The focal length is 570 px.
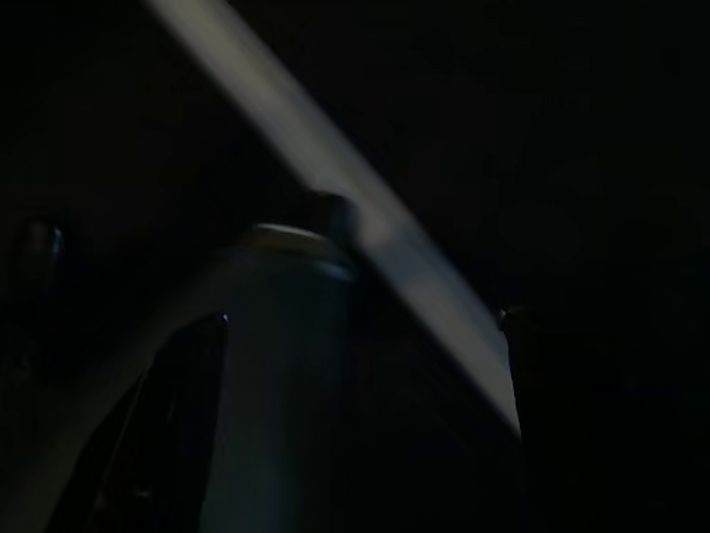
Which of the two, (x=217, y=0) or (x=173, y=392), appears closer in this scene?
(x=173, y=392)

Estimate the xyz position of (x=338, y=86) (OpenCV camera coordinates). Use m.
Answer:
(-0.019, -0.198, 0.611)

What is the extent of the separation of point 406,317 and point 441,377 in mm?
79

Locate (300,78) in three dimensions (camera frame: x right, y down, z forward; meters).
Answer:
(-0.060, -0.207, 0.608)

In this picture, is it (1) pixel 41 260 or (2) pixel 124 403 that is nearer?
(2) pixel 124 403

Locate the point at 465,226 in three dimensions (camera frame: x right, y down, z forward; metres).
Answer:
(0.122, -0.045, 0.636)

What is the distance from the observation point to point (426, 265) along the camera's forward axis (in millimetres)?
644

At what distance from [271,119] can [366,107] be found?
4.20 inches

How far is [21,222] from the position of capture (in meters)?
0.624

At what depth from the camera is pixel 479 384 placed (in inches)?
25.92

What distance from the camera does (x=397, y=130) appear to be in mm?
620

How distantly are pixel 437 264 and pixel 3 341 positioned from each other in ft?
1.629

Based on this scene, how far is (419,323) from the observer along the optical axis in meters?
0.649

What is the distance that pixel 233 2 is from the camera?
23.38 inches

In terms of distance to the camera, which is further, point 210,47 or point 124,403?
point 210,47

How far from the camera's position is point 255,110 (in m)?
0.613

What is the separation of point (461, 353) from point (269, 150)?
31.6 cm

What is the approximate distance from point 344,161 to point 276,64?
130mm

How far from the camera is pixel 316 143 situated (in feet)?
2.031

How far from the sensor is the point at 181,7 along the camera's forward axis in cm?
59.5

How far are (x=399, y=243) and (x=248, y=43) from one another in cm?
27.7
